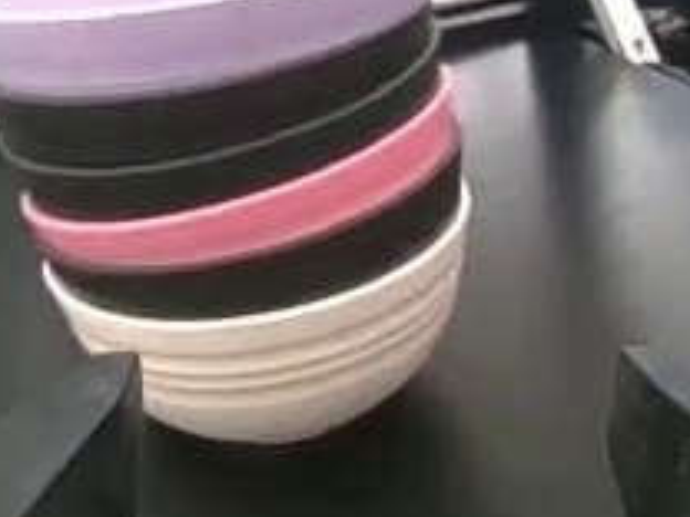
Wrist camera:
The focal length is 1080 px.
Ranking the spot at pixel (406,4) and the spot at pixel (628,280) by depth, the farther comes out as the spot at pixel (628,280).
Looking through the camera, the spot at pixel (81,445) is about 8.1 centimeters away.
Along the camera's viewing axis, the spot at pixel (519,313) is 44.3 centimeters out.
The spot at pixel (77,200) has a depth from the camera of 30.9 centimeters.
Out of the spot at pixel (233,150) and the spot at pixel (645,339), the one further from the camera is the spot at pixel (645,339).
